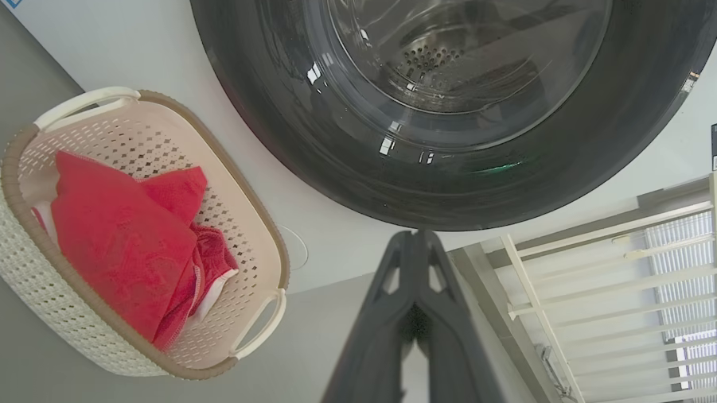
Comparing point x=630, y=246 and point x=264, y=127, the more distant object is point x=630, y=246.
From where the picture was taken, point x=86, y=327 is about 355 mm away.
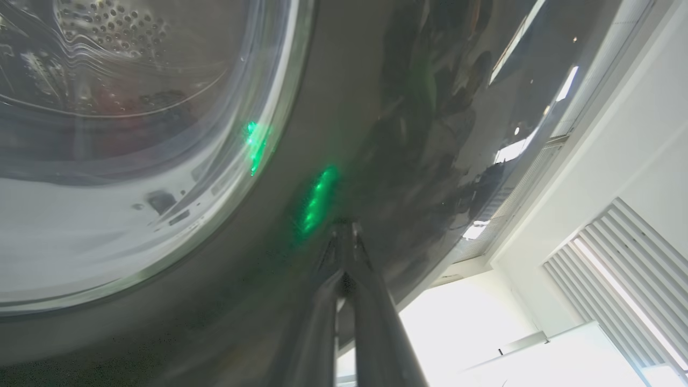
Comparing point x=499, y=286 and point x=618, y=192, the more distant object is point x=499, y=286.
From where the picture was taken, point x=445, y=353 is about 1796 mm away.
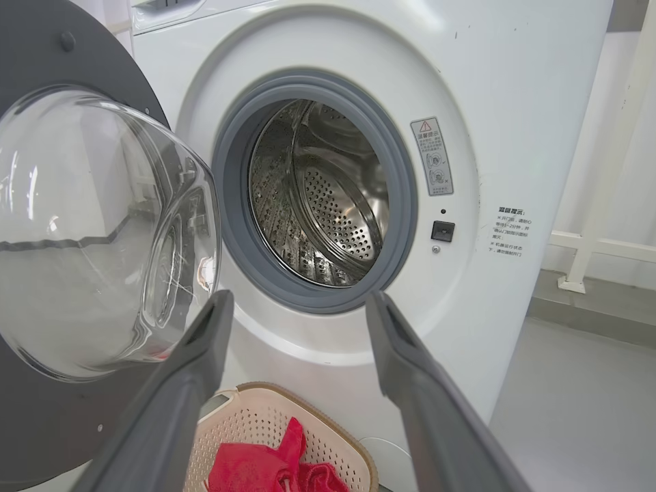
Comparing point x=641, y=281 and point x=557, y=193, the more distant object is point x=641, y=281.
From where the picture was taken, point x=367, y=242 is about 807 mm away.
